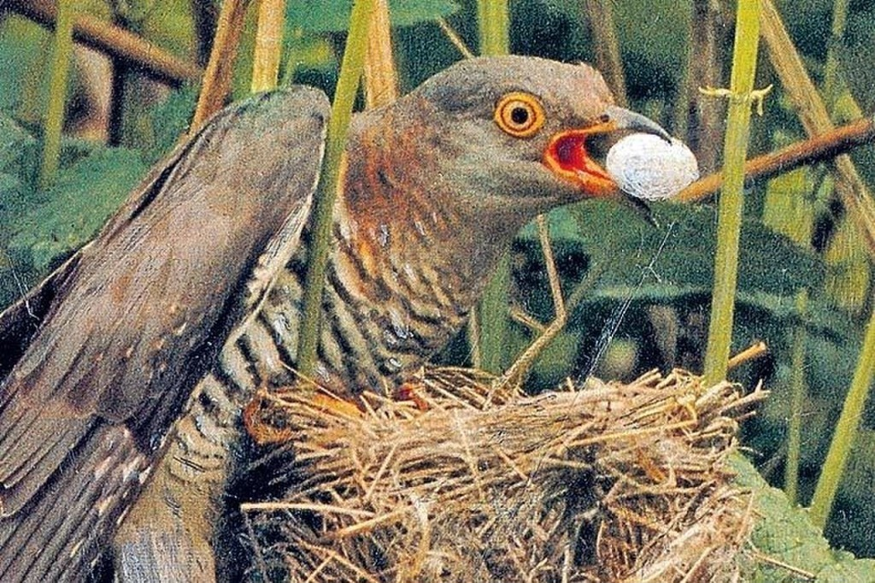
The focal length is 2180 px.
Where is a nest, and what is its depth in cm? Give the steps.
Location: (509, 484)
Edges: (243, 505), (730, 477)
Span in pixels = √((730 - 243)² + (505 - 477)²) = 488 px
Physical span ≈ 9.3 cm
Distance = focal length × physical span / span in pixels = 2180 × 9.3 / 488 = 41.5 cm
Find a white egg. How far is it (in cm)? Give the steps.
Location: (651, 167)
Edges: (606, 160), (698, 172)
Span in pixels = √((698 - 606)² + (172 - 160)²) = 93 px
Physical span ≈ 1.8 cm
Distance = focal length × physical span / span in pixels = 2180 × 1.8 / 93 = 42.2 cm
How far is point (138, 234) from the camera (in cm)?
43.0
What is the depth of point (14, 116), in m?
0.45
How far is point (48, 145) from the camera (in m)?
0.45
